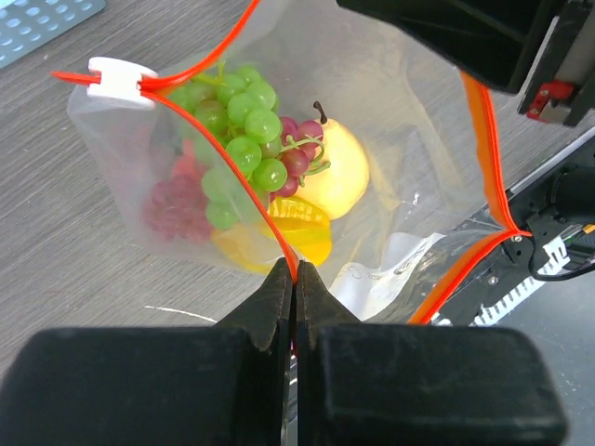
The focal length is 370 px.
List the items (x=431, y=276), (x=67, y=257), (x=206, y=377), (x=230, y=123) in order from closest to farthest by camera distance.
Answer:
(x=206, y=377) → (x=230, y=123) → (x=67, y=257) → (x=431, y=276)

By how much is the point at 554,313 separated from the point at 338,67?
400 millimetres

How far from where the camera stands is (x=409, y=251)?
39.5cm

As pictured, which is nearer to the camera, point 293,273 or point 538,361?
point 538,361

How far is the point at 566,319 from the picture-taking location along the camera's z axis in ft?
1.502

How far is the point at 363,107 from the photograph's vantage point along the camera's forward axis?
1.182 ft

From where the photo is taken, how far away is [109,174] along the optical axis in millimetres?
317

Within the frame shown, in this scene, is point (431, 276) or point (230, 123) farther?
point (431, 276)

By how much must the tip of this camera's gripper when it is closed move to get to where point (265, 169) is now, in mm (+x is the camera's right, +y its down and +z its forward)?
(-15, -47, 51)

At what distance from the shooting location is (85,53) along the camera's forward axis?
29.9 centimetres

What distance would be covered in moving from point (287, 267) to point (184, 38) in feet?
0.889

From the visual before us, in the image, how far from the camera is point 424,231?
1.299ft

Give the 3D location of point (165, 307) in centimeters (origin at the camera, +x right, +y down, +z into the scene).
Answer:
(-12.6, 7.9, 34.6)

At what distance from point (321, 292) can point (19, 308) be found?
33.3 cm

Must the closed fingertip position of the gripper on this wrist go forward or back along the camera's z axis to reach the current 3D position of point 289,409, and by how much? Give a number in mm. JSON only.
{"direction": "back", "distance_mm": 48}

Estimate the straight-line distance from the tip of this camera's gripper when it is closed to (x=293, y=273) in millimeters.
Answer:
24

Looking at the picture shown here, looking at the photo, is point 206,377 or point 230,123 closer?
point 206,377

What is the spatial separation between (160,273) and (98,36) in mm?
209

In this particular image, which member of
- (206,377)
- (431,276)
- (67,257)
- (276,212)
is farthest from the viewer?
(431,276)

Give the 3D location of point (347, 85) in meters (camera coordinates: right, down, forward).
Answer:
(0.048, -0.135, 0.353)

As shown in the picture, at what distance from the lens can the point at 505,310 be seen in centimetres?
43.5

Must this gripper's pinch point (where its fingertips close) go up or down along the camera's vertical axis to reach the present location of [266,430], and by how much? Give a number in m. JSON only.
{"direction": "down", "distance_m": 0.019}

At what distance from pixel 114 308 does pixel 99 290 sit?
0.073 feet

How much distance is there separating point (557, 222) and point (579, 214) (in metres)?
0.038

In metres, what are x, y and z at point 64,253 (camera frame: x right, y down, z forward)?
(-0.205, 0.025, 0.319)

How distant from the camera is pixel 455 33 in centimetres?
12.7

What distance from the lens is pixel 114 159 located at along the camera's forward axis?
0.316 metres
